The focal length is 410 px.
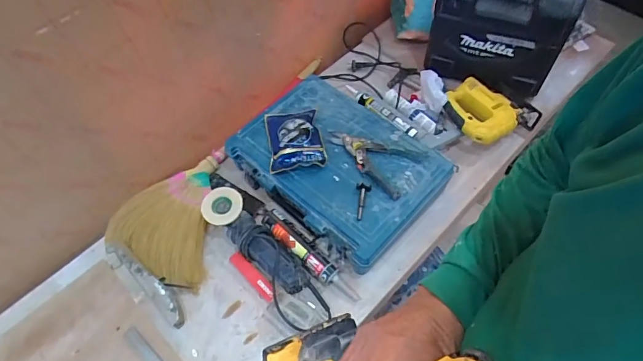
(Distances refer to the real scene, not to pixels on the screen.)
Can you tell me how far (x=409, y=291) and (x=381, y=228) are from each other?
489 millimetres

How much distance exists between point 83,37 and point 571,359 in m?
0.958

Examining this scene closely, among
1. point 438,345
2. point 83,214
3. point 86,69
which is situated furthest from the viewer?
point 83,214

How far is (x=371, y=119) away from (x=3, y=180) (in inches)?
33.15

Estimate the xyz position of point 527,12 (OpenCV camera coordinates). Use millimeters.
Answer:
(509, -415, 1016)

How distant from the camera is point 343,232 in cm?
90.3

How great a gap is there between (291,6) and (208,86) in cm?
34.8

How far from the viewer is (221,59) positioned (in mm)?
1091

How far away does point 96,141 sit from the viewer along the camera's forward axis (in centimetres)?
94.8

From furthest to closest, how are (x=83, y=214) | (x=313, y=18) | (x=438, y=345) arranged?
(x=313, y=18)
(x=83, y=214)
(x=438, y=345)

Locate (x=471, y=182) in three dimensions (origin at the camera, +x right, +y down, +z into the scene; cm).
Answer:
(40.2, 0.4, 110.1)

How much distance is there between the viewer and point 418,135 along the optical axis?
1093 millimetres

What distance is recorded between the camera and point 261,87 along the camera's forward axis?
126.2 centimetres

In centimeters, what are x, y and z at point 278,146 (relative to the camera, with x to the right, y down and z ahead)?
(-10.7, -8.4, 101.9)

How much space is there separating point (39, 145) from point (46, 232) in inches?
10.10

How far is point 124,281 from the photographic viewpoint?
38.69 inches

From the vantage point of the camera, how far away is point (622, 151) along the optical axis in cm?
24.3

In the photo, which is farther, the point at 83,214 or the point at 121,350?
the point at 83,214

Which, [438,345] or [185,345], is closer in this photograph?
[438,345]

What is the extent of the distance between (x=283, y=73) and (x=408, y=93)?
0.405 m

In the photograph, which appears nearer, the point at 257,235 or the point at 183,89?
the point at 257,235

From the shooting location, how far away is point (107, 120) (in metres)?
0.950

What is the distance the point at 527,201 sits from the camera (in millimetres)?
406
